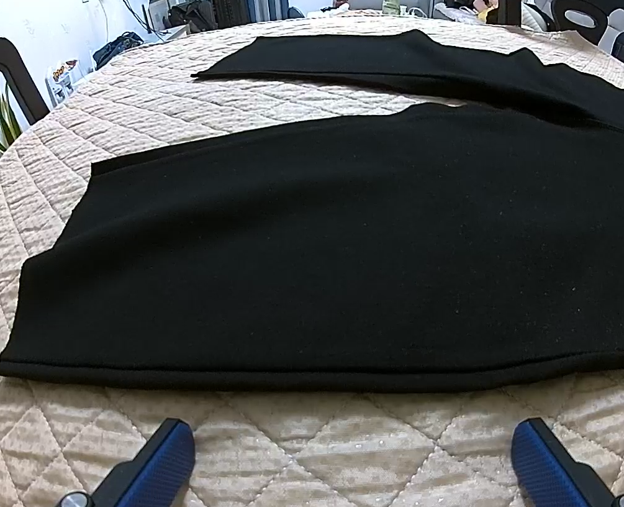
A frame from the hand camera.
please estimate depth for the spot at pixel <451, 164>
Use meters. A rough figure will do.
Estimated at 0.19 m.
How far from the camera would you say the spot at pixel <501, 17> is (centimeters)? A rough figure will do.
The spot at pixel <501, 17> sits about 55 cm away.
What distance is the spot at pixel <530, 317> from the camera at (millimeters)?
I'd say 119 mm.
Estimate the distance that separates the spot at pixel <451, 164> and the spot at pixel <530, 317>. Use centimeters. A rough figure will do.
Somewhere around 10 cm.
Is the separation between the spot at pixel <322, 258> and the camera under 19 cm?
yes
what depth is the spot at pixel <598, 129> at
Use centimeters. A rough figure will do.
22 cm or so.
